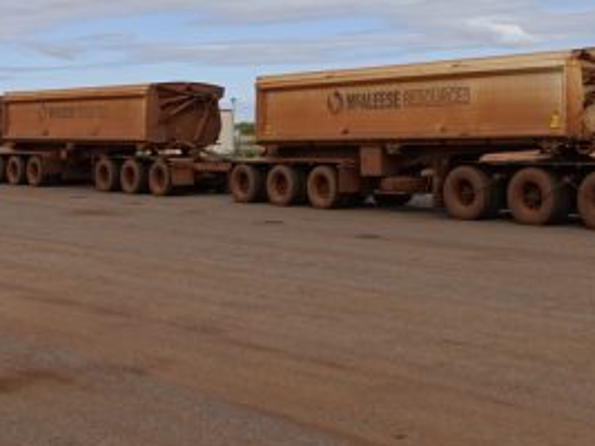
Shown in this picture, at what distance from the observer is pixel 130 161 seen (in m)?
27.6

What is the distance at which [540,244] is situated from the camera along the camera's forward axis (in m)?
14.7

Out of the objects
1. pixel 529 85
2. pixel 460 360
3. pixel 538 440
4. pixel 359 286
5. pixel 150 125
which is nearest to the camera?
pixel 538 440

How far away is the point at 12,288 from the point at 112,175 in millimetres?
17761

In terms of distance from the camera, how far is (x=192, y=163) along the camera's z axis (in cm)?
2653

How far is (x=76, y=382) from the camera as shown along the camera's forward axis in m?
7.10

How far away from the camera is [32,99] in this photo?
3173 centimetres

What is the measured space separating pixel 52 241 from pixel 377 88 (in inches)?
307

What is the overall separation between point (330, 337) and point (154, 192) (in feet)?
62.2

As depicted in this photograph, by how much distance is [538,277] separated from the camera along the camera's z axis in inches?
446

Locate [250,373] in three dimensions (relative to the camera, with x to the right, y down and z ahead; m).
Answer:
(-0.29, 0.96, 7.21)

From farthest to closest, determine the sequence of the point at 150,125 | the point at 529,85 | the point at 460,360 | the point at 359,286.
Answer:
the point at 150,125 → the point at 529,85 → the point at 359,286 → the point at 460,360

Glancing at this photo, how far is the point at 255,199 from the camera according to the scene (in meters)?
23.7

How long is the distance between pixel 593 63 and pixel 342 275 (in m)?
8.11

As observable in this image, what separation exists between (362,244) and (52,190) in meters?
15.8

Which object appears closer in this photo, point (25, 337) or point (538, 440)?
point (538, 440)

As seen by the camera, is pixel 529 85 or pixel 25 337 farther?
pixel 529 85

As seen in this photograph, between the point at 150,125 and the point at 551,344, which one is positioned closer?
the point at 551,344

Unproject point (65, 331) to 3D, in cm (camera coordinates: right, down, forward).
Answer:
(-175, 81, 875)

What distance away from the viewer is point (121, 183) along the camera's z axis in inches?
1107

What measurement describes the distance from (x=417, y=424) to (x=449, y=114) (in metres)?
13.8

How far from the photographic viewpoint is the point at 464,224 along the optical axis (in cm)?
1825

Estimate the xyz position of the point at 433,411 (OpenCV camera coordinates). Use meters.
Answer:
(0.76, 1.05, 6.19)
